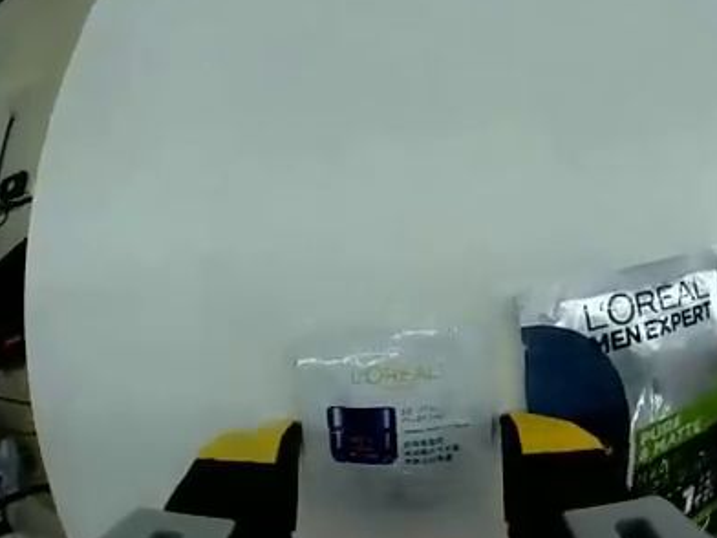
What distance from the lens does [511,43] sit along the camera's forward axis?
13.7cm

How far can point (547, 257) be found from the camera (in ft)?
0.413

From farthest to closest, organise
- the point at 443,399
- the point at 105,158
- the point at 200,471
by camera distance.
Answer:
1. the point at 105,158
2. the point at 443,399
3. the point at 200,471

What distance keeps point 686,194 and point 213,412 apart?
0.708 ft

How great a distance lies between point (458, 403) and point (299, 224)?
0.272ft

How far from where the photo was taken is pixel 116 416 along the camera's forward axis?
13.2cm

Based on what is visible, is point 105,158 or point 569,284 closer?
point 569,284

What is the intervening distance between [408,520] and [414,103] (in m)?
0.155

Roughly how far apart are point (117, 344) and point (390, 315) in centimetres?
11.2

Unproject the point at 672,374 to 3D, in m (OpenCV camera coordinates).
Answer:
(0.123, 0.045, 0.112)

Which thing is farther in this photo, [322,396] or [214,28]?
[214,28]

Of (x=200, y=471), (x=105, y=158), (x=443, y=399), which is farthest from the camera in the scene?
(x=105, y=158)

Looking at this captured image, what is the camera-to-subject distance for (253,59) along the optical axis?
0.145 m

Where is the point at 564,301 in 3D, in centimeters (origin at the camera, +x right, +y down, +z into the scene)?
(7.2, 1.2, 12.2)

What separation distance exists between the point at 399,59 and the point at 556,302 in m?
0.112

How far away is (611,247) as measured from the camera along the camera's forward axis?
4.87 inches

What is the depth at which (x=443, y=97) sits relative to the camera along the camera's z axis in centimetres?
13.6

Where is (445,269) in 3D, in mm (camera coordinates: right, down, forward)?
(29, 0, 129)

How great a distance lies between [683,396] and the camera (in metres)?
0.110

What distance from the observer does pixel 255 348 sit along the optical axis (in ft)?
0.429

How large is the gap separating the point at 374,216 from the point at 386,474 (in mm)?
91

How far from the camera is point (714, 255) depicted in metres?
0.118
